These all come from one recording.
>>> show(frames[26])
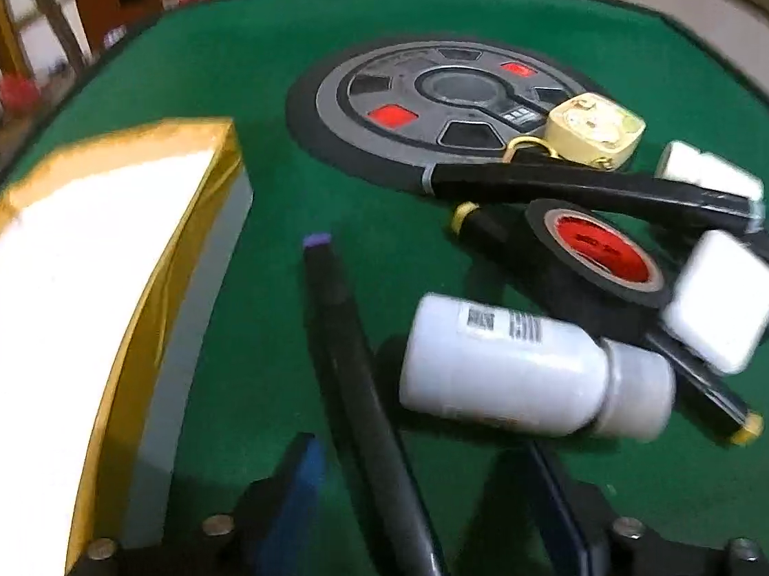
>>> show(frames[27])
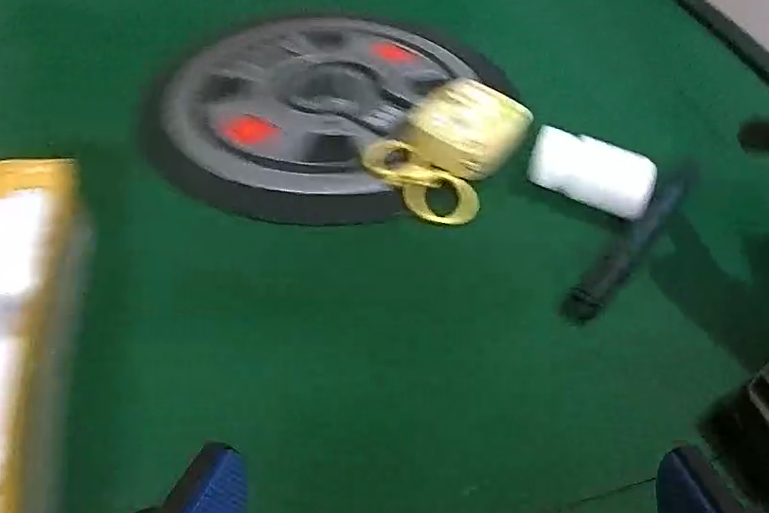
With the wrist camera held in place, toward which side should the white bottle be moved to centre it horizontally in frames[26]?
Left.
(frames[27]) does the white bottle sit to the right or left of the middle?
Right.
